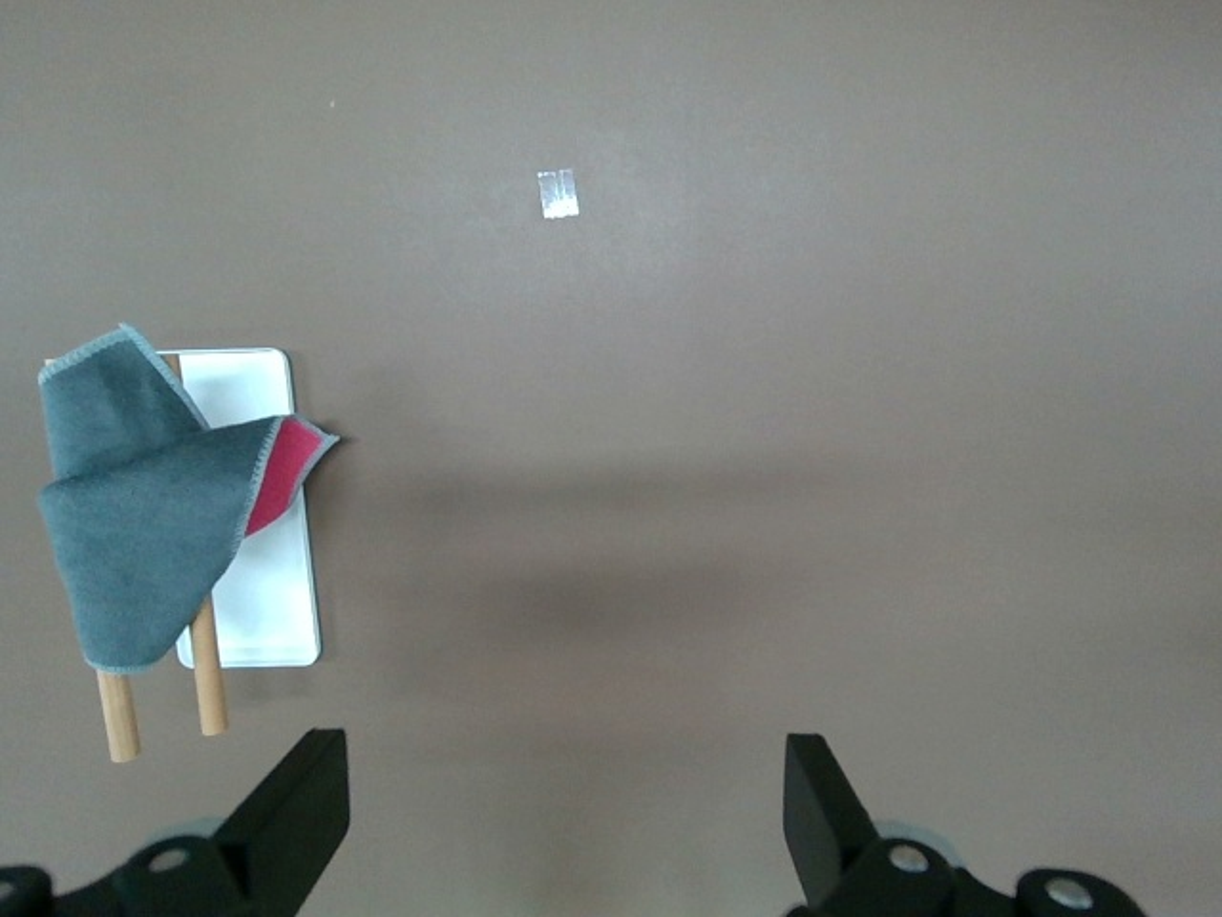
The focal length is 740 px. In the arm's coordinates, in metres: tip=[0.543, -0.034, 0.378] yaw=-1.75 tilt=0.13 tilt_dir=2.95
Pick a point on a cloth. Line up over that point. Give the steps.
Cloth: pixel (155, 497)
Where the gripper would land: (603, 435)
Gap right in the image: about -0.243 m
Gap up in the image: about -0.004 m
Image right, in the arm's axes = (cos(yaw), sin(yaw)) = (cos(-1.75), sin(-1.75)) = (-0.178, -0.984)
Image up, in the arm's axes = (-sin(yaw), cos(yaw)) = (0.984, -0.178)
Move = gap right * image right + gap up * image up = -0.243 * (-0.178, -0.984) + (-0.004) * (0.984, -0.178) = (0.039, 0.240) m
Goal = tip + move = (0.543, -0.034) + (0.039, 0.240) = (0.582, 0.206) m
Distance to move = sqrt(0.039^2 + 0.240^2) = 0.243 m
Lined up already (within 0.02 m)? 0.243 >= 0.02, so no
